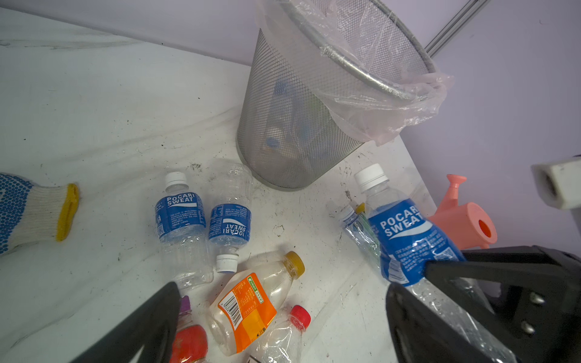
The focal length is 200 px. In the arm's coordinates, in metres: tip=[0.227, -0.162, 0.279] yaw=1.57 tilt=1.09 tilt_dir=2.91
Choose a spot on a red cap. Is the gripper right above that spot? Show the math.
Red cap: at (299, 314)
Going straight down, the gripper lands at: (214, 311)
Error right in the picture ~ 0.127 m
Error up in the picture ~ -0.003 m
Picture right, in the arm's axes = (cos(yaw), sin(yaw)) = (cos(1.57), sin(1.57)) = (0.001, 1.000)
Picture up, in the arm's axes = (-sin(yaw), cos(yaw)) = (-1.000, 0.001)
Move = error right * picture right + error up * picture up = 0.127 * (0.001, 1.000) + (-0.003) * (-1.000, 0.001) = (0.003, 0.127) m
Target = tip + move = (0.227, -0.162) + (0.003, 0.127) = (0.230, -0.035) m
Distance to move = sqrt(0.003**2 + 0.127**2) = 0.127 m
Lined up (within 0.02 m)? 0.127 >= 0.02, so no
